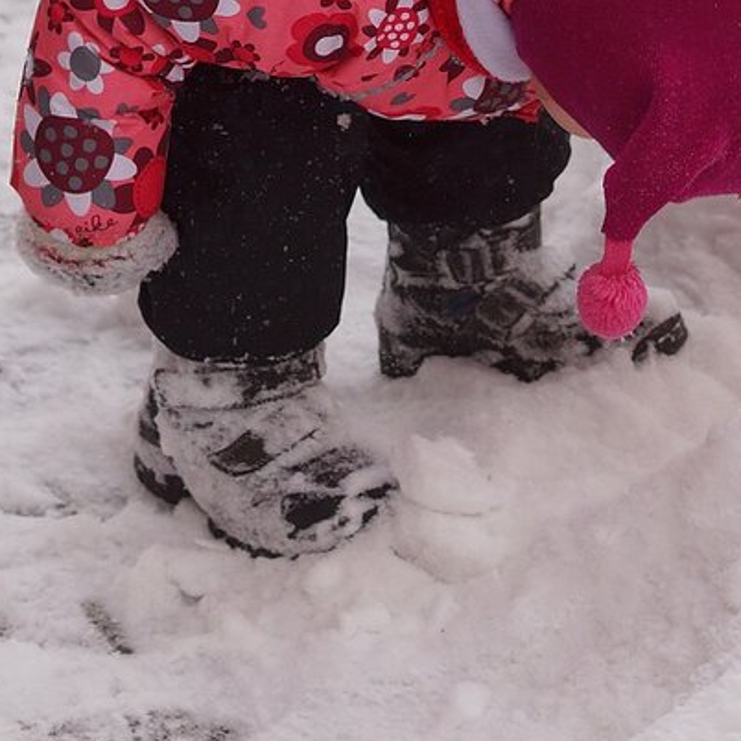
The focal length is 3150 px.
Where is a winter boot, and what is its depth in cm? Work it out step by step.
Pixel: (491, 303)
Edges: (384, 281), (686, 340)
Span in the image = sqrt((686 - 384)^2 + (340 - 281)^2) = 308 px
Actual span: about 19.0 cm
Depth = focal length * actual span / span in the image = 3150 * 19.0 / 308 = 194.3 cm
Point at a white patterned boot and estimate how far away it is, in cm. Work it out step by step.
Pixel: (257, 454)
Edges: (144, 395), (373, 517)
Span in the image = sqrt((373 - 144)^2 + (517 - 395)^2) = 259 px
Actual span: about 15.0 cm
Depth = focal length * actual span / span in the image = 3150 * 15.0 / 259 = 182.4 cm
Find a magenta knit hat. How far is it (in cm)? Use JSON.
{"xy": [716, 45], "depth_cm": 151.3}
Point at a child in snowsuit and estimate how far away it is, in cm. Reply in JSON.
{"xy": [408, 8], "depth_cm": 166.2}
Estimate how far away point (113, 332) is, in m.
2.063
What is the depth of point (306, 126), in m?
1.755
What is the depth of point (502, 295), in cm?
194.1
